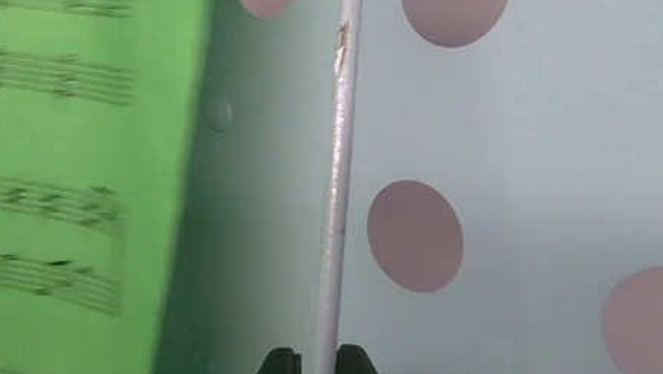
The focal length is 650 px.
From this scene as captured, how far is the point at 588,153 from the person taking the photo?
0.09 meters

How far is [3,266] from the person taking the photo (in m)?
0.15

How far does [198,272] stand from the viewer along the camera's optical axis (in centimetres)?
13.8

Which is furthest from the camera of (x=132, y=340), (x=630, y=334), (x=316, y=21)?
(x=132, y=340)

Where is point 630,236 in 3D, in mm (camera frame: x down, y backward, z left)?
(7, -92, -42)

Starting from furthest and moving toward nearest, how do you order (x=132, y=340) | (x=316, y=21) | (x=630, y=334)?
(x=132, y=340) > (x=316, y=21) > (x=630, y=334)

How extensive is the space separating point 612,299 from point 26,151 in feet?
0.40

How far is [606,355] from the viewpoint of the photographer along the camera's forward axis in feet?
0.32

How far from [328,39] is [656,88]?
0.182ft

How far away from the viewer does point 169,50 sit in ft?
0.44

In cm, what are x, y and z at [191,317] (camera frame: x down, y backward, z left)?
(2.8, -13.9, 3.0)

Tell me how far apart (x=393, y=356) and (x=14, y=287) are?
0.09 meters

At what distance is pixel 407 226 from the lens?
0.374ft

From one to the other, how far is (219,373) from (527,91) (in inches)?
3.36

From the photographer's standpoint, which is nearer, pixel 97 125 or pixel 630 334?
pixel 630 334

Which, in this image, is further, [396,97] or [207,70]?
[207,70]

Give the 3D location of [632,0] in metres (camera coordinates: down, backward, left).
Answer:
(-0.026, -0.089, -0.041)

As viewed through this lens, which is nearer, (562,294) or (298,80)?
(562,294)

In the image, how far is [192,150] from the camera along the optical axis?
0.450 feet

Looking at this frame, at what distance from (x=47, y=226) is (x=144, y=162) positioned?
0.03 meters

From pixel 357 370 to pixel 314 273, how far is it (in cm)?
4.2

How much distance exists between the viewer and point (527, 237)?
10.1 cm

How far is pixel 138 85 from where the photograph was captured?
13.6 centimetres
